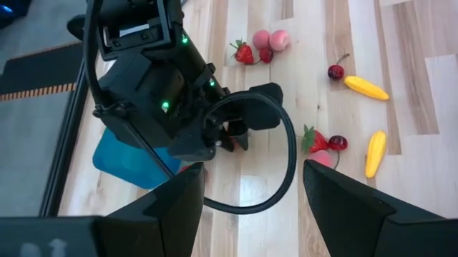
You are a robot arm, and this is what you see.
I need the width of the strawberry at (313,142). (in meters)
0.031 m

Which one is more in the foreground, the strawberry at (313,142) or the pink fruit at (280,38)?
the strawberry

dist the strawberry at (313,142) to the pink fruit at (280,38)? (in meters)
0.185 m

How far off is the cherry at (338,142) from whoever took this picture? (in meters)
0.314 m

